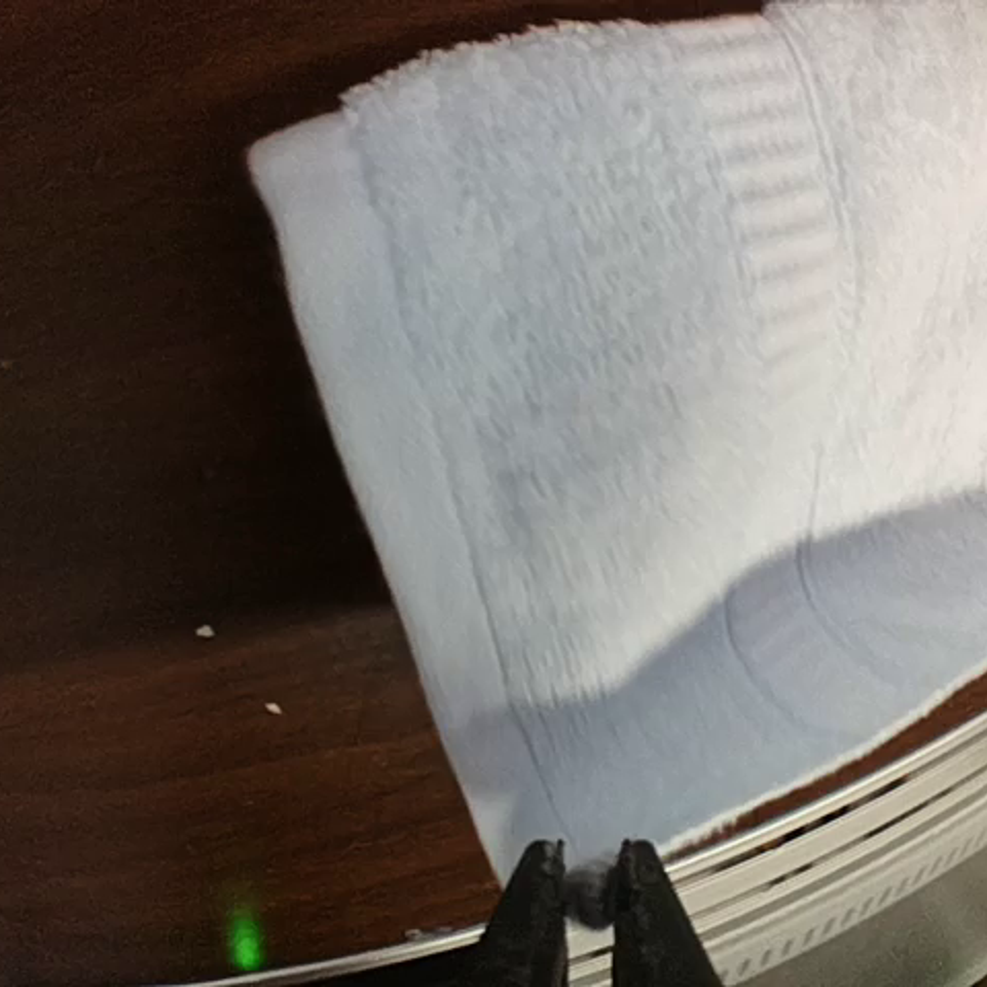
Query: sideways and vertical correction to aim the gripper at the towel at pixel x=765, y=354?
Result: Right by 1.3 in, up by 2.5 in
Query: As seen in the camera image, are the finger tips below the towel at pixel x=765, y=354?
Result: Yes
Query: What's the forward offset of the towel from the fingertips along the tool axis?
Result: 2.3 in
